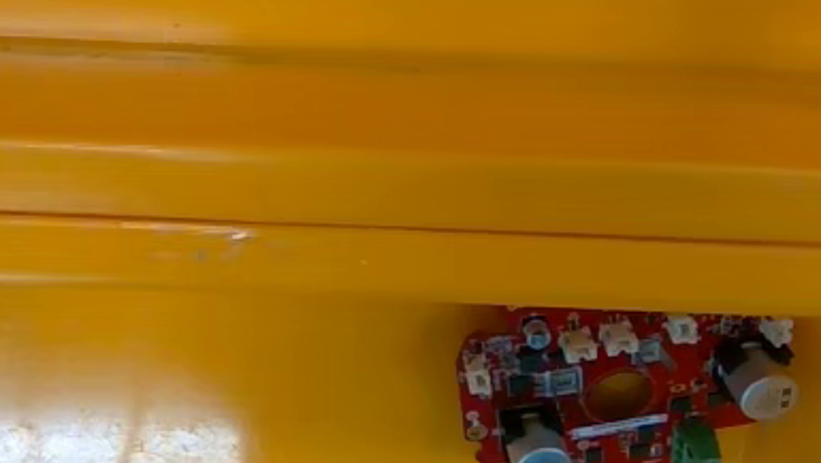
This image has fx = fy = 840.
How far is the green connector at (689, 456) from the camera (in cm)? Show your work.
Physical size ~ 1.4 cm
Edges: (672, 456), (719, 456)
Apparent size = 719 - 672 = 47 px
Depth = focal length * physical size / apparent size = 840 * 1.4 / 47 = 25.0 cm
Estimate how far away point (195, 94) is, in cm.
18.3
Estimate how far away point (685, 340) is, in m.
0.23
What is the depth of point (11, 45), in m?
0.21
